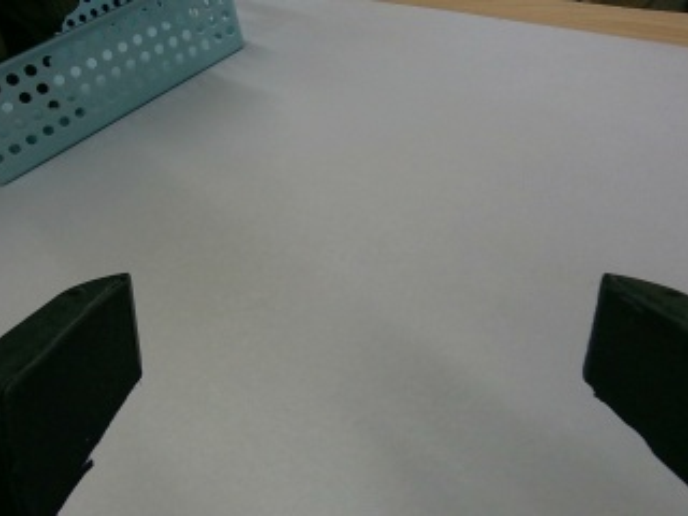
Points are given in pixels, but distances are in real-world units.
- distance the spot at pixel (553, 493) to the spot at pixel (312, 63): 15 in
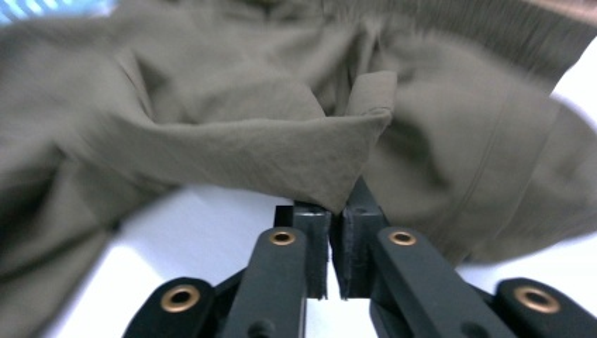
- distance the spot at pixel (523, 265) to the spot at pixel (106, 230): 9 in
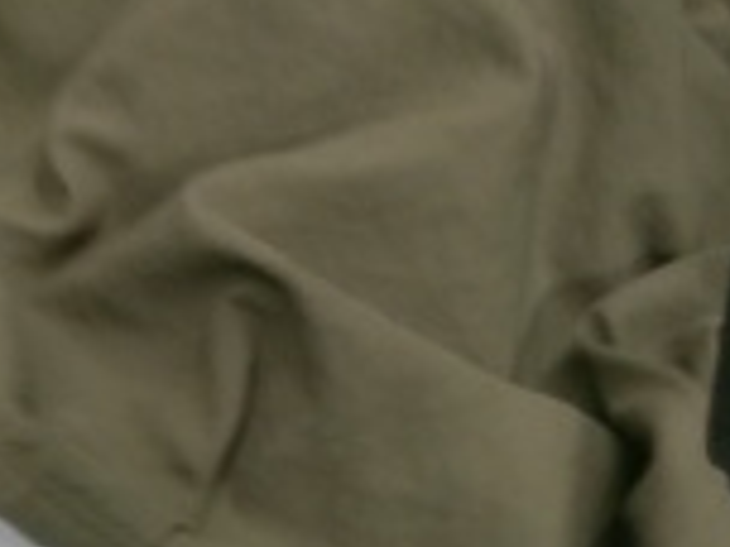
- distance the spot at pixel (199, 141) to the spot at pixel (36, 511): 3 in
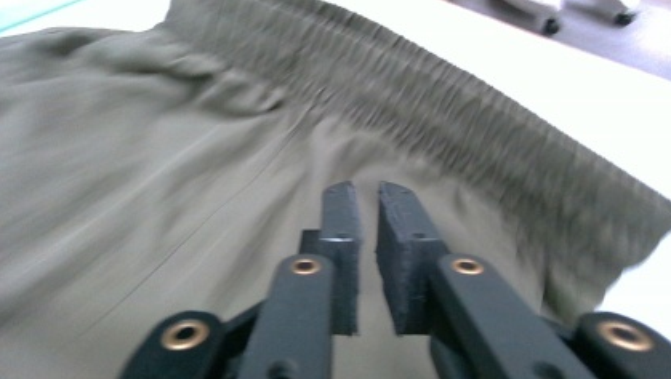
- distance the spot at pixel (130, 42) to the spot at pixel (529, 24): 64 in
